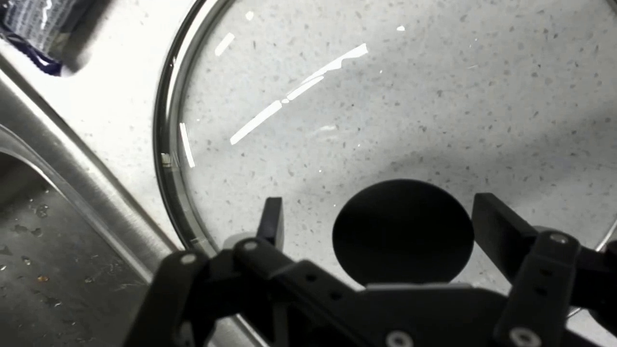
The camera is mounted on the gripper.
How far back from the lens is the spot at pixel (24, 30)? Around 0.180 meters.
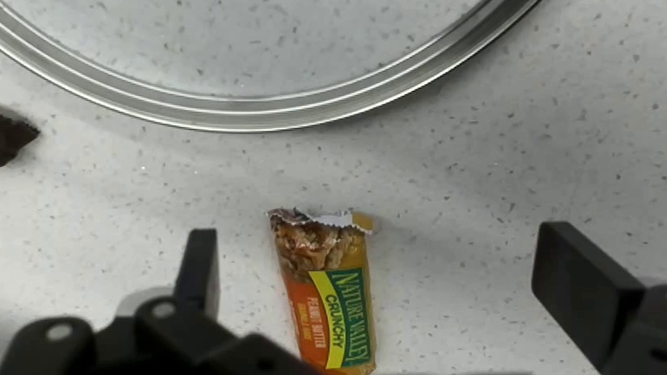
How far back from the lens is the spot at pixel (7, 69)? Around 0.246 meters.
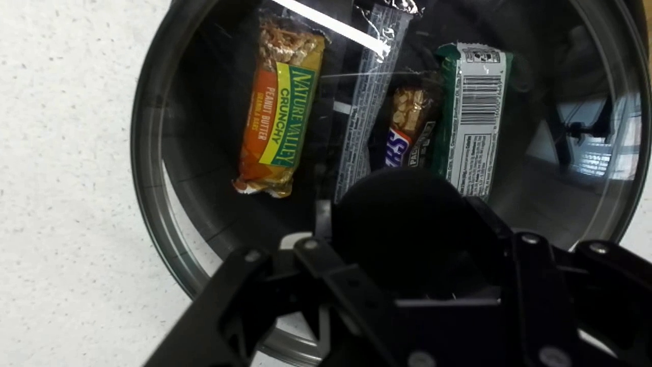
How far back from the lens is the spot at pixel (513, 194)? Around 0.283 meters.
